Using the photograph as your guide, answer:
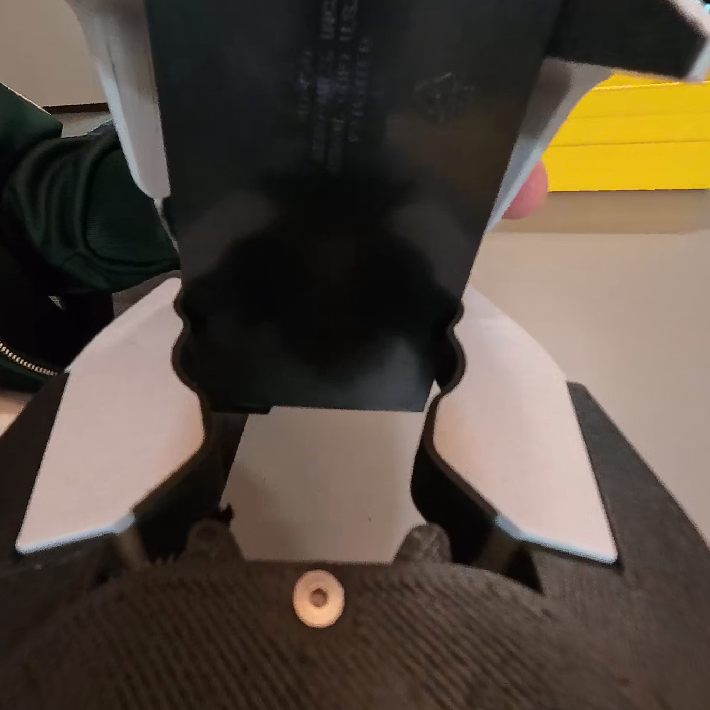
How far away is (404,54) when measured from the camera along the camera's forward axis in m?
0.070

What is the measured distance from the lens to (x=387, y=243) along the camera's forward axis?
0.318 feet

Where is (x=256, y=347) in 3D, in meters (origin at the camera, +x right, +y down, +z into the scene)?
(-0.028, -0.003, 0.117)

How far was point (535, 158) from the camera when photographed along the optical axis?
9.7 centimetres

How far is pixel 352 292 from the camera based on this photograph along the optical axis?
10.6 centimetres

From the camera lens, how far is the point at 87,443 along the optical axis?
7.2cm

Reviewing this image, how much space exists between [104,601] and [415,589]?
0.121ft

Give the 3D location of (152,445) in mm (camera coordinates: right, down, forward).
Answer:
(-35, 15, 73)

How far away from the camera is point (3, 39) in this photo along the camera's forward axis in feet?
9.342

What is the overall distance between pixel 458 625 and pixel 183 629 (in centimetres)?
3.1

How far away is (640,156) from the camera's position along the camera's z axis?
15.87 inches

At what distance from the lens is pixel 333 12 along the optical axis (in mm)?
65

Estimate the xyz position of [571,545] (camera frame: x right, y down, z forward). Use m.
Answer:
(0.030, 0.026, 0.067)

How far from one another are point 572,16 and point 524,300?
27.7 centimetres

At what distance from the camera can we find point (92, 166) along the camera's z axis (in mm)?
258
